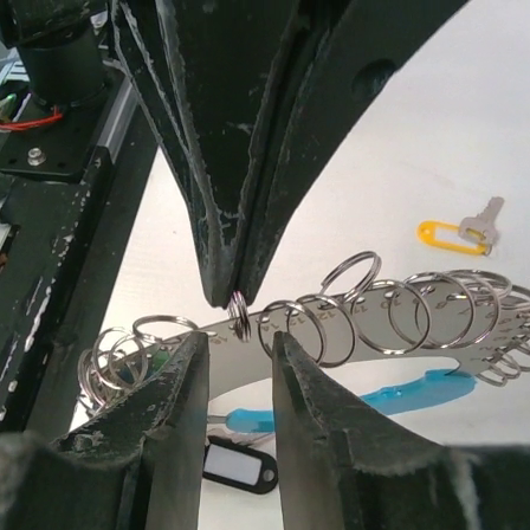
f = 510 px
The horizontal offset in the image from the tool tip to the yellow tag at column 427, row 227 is 5in right.
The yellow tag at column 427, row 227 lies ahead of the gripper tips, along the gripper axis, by 7in.
